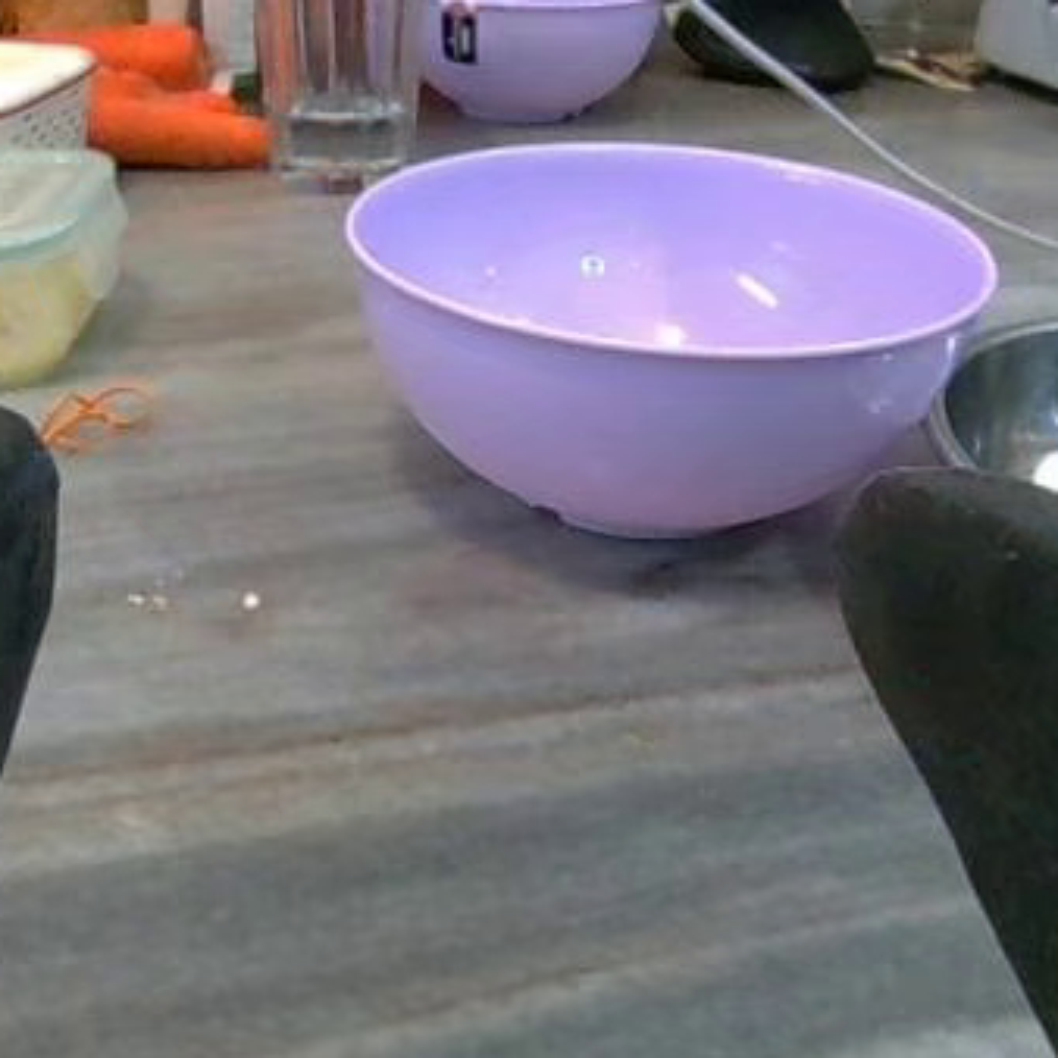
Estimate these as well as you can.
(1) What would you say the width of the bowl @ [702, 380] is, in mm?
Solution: Best guess: 116 millimeters.
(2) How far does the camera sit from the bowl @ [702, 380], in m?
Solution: It's about 0.226 meters away.
